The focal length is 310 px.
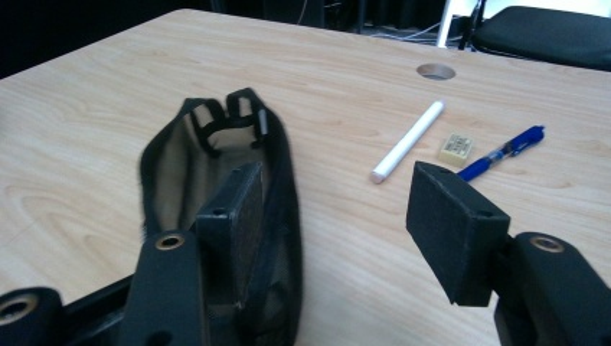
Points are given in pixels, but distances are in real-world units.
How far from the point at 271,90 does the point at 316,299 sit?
0.903 feet

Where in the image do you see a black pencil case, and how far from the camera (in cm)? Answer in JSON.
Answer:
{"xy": [218, 152], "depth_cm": 30.5}

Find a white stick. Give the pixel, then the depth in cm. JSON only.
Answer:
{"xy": [407, 140], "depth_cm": 29.5}

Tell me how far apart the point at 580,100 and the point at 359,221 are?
0.315 metres

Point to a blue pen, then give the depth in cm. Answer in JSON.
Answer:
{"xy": [506, 152], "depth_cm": 28.1}

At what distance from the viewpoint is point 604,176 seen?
0.266 m

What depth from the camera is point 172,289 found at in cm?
5.5

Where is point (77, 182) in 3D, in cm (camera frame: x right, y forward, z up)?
(-21.0, 28.6, -0.9)

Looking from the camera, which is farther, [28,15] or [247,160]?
[28,15]

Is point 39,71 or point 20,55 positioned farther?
point 20,55

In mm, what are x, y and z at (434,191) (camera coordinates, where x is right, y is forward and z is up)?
(36, 86, -5)

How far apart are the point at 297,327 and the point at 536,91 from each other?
38.5 centimetres

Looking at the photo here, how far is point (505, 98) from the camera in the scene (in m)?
0.360

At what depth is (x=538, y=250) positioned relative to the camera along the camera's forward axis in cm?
6.4

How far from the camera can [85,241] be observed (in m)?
0.238

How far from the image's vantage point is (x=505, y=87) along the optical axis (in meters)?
0.380

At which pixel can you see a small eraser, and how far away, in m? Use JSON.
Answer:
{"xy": [456, 144], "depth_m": 0.285}

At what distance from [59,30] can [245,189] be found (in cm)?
88.0

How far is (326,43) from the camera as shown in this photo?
49.8 cm

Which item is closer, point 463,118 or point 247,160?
point 247,160

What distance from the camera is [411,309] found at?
192 mm
